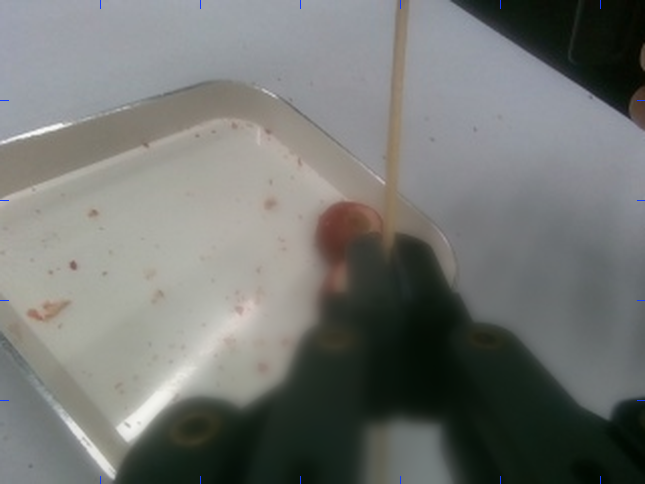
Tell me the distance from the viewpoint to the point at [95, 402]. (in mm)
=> 130 millimeters
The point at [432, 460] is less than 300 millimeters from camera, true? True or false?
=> true
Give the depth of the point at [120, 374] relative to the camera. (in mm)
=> 136 millimeters
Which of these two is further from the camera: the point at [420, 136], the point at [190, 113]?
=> the point at [420, 136]
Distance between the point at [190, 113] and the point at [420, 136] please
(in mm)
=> 140 millimeters
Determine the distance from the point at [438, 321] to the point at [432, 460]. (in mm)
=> 97 millimeters
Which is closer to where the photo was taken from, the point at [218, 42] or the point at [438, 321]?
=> the point at [438, 321]
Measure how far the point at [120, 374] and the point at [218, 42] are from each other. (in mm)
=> 209 millimeters
